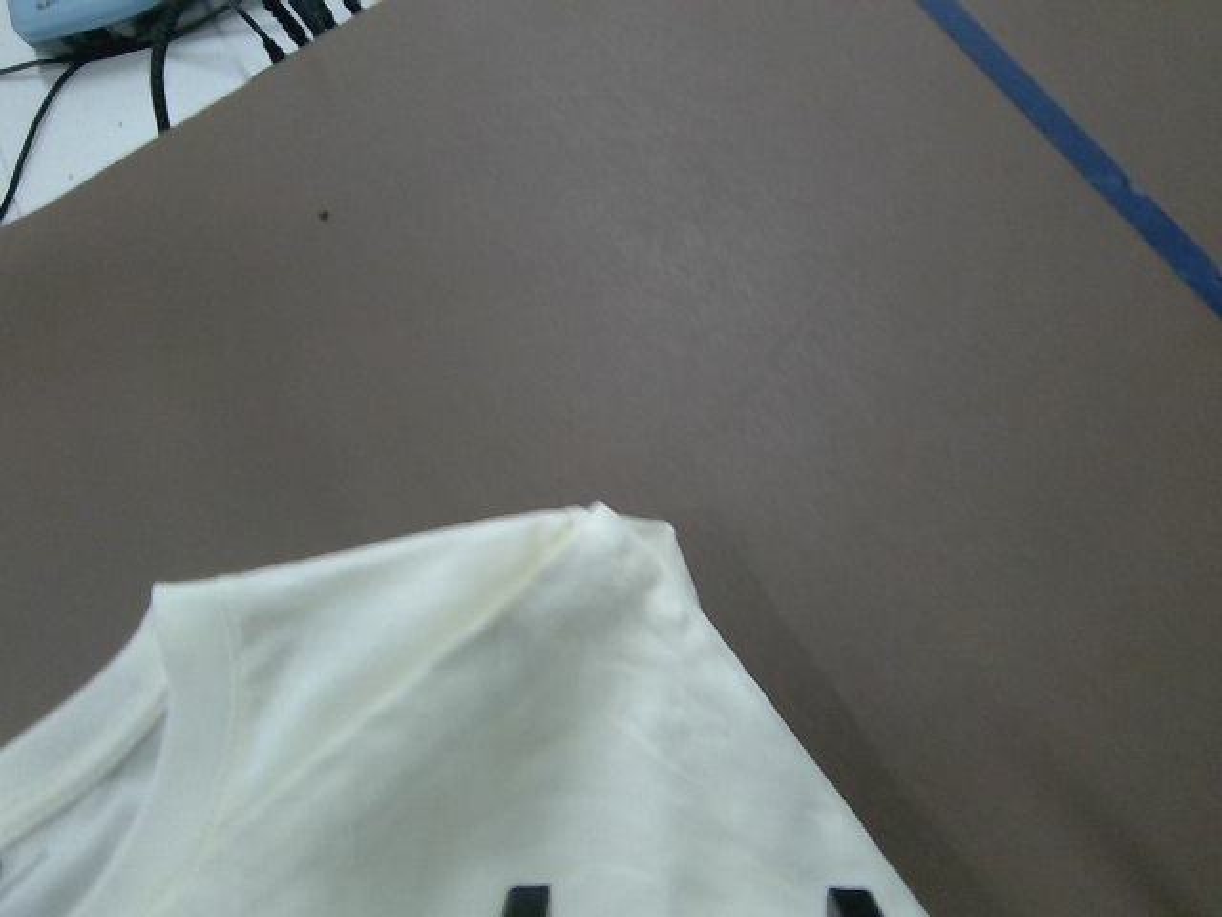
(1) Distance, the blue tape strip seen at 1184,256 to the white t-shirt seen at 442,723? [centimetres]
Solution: 24.7 cm
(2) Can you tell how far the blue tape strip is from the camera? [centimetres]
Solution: 24.8 cm
